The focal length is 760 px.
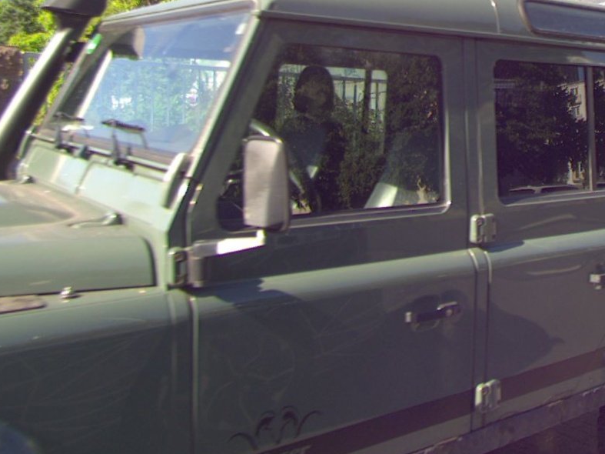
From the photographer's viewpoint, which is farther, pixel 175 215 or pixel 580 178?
pixel 175 215

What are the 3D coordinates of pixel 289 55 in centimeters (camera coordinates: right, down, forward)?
(-3, -42, 197)

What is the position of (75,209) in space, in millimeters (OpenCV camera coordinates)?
(-583, -52, 2179)

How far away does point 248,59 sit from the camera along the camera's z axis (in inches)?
74.0

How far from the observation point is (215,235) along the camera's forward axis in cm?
347

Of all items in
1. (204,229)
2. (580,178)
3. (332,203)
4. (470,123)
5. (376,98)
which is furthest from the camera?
(204,229)

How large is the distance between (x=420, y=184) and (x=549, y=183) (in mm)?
813

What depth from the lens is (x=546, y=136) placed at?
2.91 meters

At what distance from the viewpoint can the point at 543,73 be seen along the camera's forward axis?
2.47 meters

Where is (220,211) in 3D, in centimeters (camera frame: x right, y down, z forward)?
(-33, -7, 340)

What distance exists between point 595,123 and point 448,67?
2.87 ft

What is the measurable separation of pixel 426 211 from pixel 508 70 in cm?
112

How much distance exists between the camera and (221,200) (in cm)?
344

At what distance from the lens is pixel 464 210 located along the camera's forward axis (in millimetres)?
3418

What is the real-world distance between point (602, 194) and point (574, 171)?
28cm

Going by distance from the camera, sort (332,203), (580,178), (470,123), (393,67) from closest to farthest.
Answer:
(470,123) → (393,67) → (580,178) → (332,203)

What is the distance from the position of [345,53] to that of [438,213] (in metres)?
1.57

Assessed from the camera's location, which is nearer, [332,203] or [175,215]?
[332,203]

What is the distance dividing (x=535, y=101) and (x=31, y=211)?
1.72 meters

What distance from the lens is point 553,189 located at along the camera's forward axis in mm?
2446

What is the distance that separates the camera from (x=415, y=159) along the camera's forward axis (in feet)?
13.0

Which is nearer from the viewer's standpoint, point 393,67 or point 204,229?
point 393,67

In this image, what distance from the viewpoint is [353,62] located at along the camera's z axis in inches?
81.8
